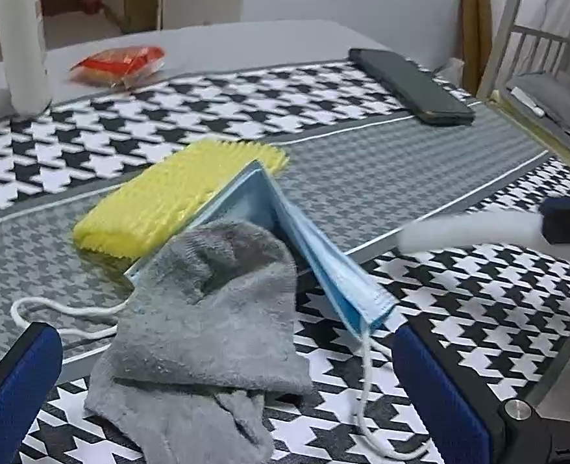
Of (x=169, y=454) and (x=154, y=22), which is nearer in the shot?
(x=169, y=454)

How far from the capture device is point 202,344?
0.470 feet

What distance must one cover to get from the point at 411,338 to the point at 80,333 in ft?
0.444

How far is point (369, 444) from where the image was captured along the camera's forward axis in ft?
0.477

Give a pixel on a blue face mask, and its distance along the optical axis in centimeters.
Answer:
[326, 268], 16.8 centimeters

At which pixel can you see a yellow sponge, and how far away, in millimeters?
(171, 198), 180 millimeters

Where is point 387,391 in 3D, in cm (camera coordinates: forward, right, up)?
(16.4, 4.7, -7.0)

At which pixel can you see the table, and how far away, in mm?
(449, 159), 317 mm

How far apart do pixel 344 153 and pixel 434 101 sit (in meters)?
0.155

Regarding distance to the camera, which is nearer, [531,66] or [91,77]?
[91,77]

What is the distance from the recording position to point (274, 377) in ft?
0.479

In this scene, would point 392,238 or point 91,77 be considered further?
point 91,77

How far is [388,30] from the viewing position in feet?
5.476

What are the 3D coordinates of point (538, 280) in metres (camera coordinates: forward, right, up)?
(0.230, 0.173, -0.034)

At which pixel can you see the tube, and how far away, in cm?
(470, 229), 18.6 cm

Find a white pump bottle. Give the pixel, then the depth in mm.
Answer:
[18, 15], 210 mm

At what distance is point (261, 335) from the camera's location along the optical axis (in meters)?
0.158

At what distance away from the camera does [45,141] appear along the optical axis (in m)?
0.250

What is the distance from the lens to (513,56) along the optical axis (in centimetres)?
137.9

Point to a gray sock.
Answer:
(203, 353)

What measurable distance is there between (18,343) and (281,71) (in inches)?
14.56

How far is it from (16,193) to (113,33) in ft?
9.542

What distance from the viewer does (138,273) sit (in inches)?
6.30
